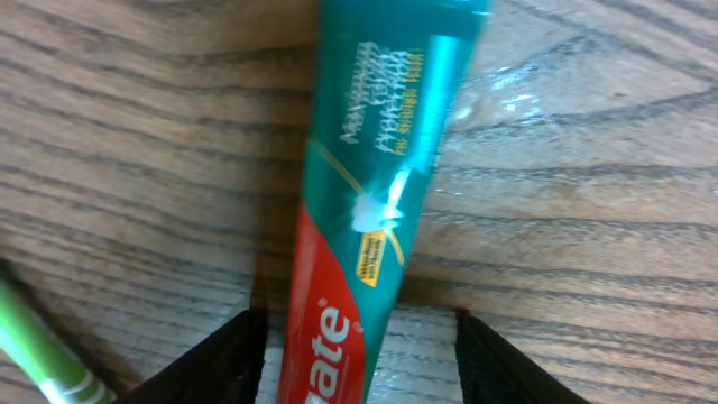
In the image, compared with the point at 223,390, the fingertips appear higher.
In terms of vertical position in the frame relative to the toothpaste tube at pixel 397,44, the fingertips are further down.
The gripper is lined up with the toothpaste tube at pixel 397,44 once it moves 0.8 centimetres right and 6.9 centimetres up.
